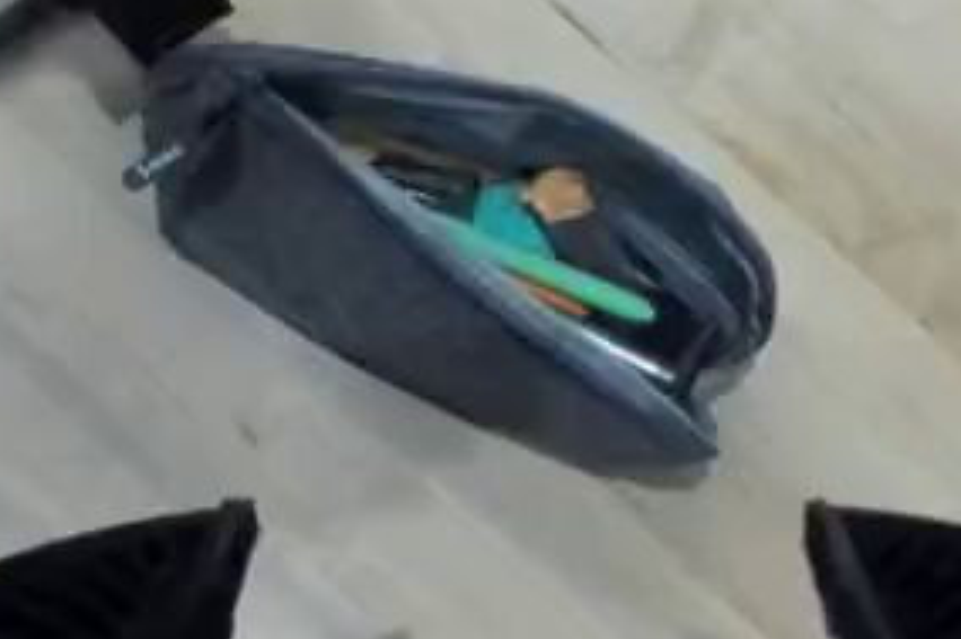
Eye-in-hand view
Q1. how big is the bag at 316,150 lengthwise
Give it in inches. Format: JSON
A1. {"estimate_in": 9.2}

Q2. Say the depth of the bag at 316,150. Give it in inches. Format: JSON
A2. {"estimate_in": 15.5}

